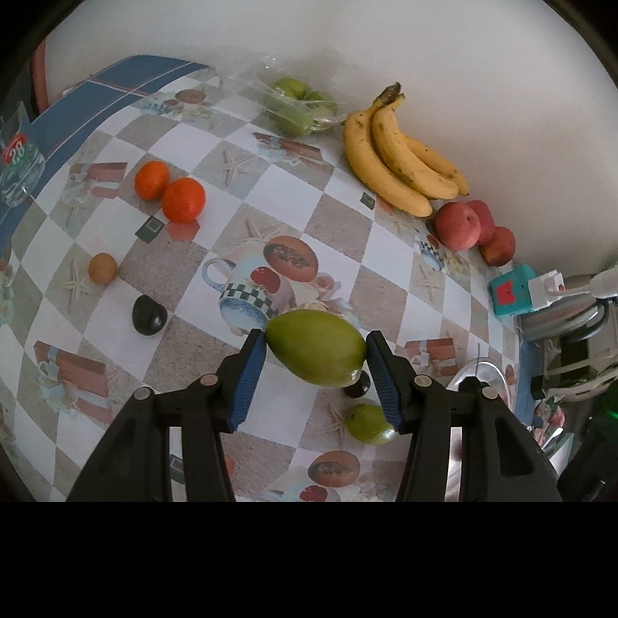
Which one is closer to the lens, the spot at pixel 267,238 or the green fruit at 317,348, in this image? The green fruit at 317,348.
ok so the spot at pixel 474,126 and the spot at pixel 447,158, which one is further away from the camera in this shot The spot at pixel 447,158.
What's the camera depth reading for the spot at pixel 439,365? 237 mm.
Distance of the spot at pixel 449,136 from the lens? 299 mm.
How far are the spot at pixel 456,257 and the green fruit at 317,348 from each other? 316 mm.
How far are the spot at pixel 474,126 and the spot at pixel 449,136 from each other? 51 mm.
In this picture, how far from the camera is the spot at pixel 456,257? 321 mm.
